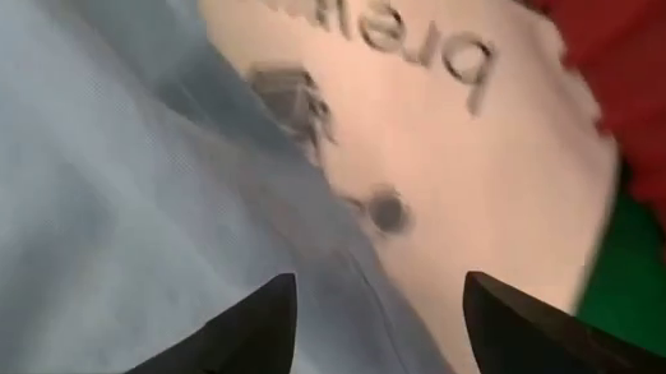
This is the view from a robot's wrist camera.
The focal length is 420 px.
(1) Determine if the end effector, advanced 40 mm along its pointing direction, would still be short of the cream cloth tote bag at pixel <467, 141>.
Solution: Yes.
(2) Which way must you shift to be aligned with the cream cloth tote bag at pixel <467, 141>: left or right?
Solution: Right.
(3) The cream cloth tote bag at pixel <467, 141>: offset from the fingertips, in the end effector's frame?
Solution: 43 mm to the right, 30 mm up, 80 mm forward.
